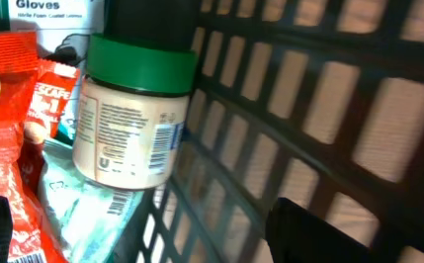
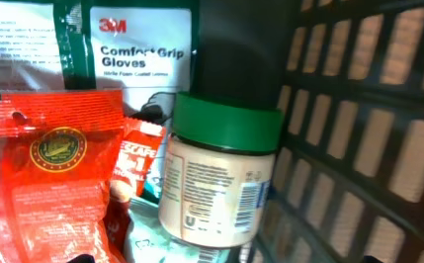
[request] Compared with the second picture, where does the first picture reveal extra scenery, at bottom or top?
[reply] Bottom
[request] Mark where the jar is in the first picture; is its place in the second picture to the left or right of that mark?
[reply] Right
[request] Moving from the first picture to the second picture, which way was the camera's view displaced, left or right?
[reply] Left
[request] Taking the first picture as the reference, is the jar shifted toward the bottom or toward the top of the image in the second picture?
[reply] Toward the bottom
